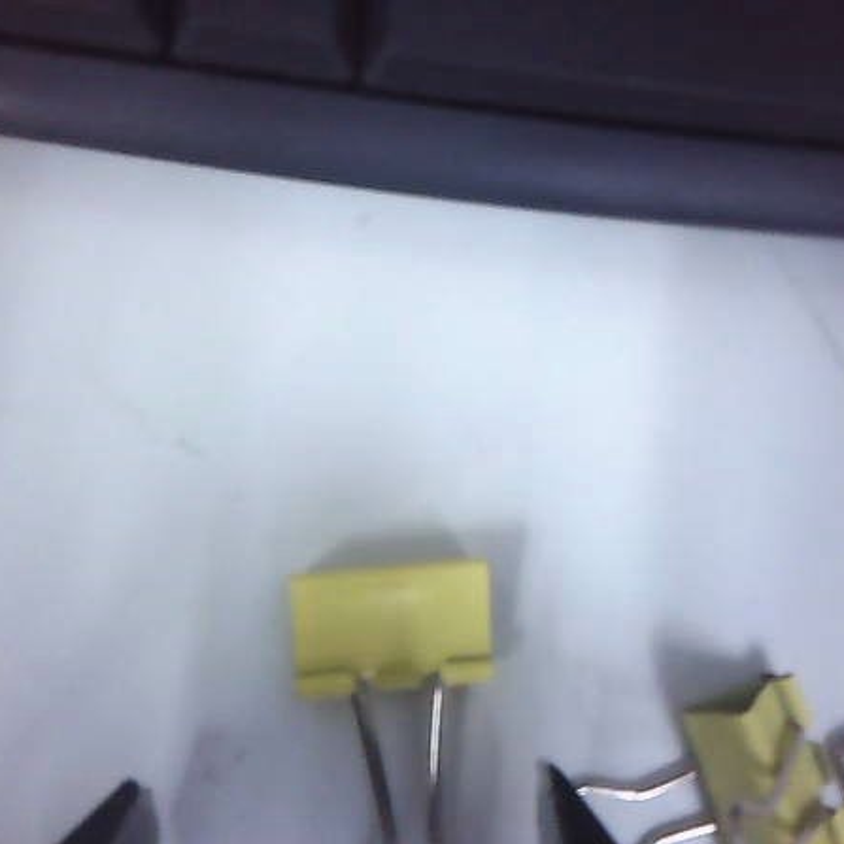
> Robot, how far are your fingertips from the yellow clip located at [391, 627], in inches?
0.8
